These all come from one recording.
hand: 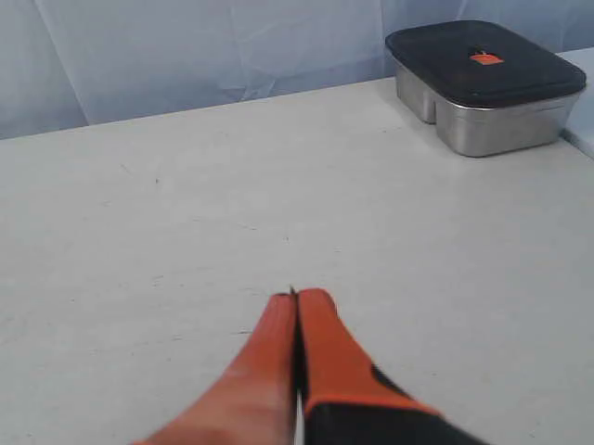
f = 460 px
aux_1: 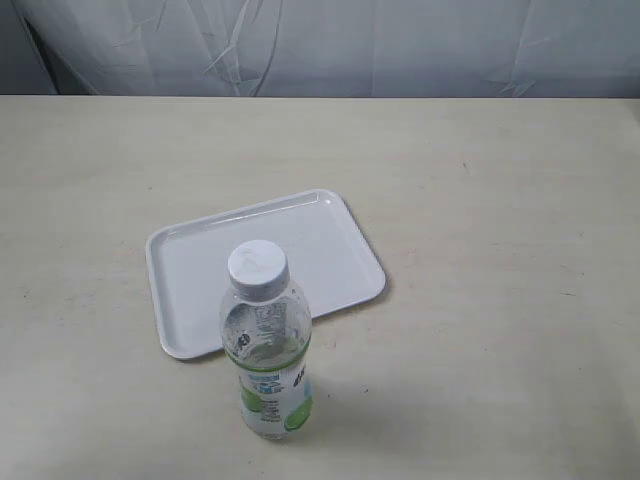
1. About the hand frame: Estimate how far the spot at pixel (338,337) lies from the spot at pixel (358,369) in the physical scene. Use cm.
1.2 cm
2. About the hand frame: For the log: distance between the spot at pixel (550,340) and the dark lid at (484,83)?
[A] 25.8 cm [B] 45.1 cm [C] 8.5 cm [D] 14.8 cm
A
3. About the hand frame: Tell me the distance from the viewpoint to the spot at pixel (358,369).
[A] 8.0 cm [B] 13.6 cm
A
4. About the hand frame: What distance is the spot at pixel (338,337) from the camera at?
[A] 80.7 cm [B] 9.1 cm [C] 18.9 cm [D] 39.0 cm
B
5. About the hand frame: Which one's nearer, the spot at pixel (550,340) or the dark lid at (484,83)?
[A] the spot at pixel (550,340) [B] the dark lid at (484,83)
A
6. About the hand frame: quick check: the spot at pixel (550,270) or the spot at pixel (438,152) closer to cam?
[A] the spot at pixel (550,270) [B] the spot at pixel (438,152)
A
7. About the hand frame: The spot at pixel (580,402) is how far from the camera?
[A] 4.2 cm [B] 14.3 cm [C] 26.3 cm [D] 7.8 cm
C
